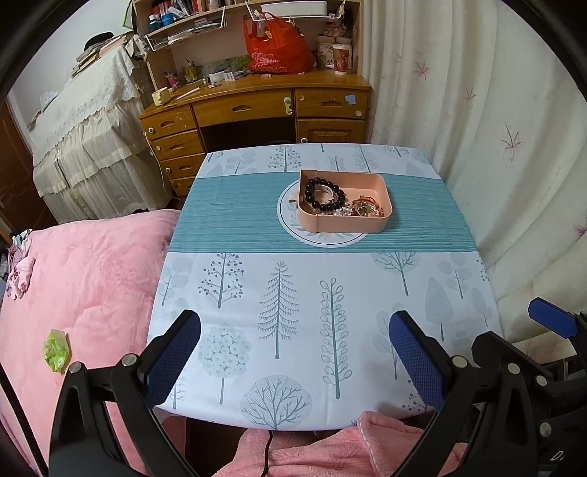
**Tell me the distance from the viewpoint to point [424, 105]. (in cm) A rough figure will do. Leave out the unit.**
50

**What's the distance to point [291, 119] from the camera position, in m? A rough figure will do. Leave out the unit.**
0.98

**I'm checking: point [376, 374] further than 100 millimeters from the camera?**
yes

